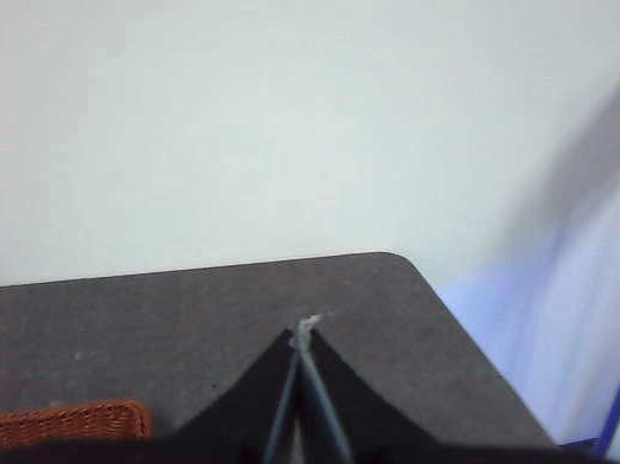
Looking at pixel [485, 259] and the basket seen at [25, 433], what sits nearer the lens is the basket seen at [25, 433].
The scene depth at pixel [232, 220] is 34.3 inches.
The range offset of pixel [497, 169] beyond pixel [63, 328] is 7.8 inches.
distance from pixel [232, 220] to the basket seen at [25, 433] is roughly 17.2 inches
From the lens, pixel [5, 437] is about 20.6 inches away.
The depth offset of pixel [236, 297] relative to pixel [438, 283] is -8.2 inches.
